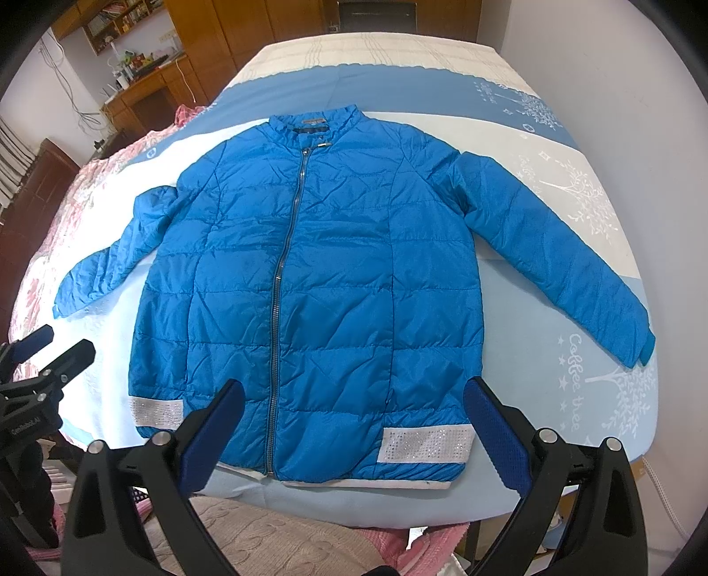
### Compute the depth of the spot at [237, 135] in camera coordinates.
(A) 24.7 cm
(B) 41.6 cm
(B)

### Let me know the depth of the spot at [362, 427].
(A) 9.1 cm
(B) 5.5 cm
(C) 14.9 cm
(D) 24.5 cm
(D)

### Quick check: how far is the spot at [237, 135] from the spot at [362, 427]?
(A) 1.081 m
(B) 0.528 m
(B)

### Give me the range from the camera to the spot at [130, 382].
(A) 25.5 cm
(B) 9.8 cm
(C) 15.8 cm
(A)

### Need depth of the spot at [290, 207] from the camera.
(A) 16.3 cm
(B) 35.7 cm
(B)

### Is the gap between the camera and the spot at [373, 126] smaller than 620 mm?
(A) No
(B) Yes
(B)

